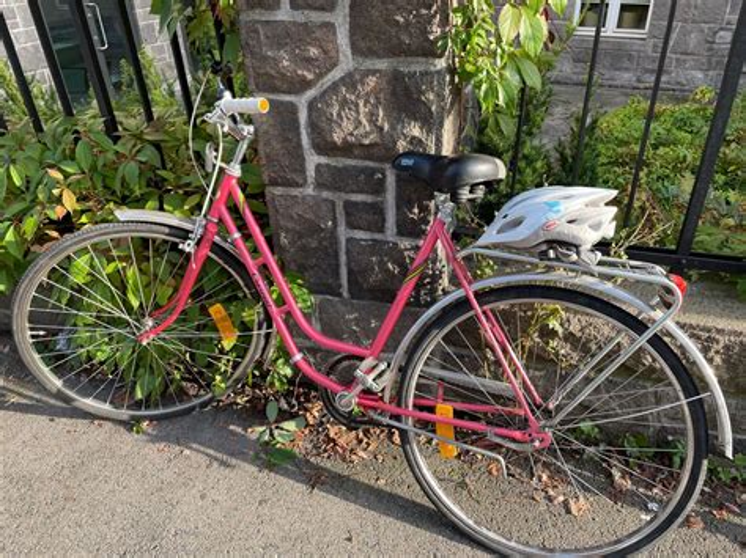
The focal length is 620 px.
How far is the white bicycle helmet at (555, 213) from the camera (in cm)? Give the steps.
Endpoints: (485, 228), (615, 230)
Actual size ≈ 34.5 cm
Size in pixels = sqrt((615 - 485)^2 + (230 - 228)^2) = 130 px
Depth = focal length * actual size / size in pixels = 620 * 34.5 / 130 = 164.5 cm
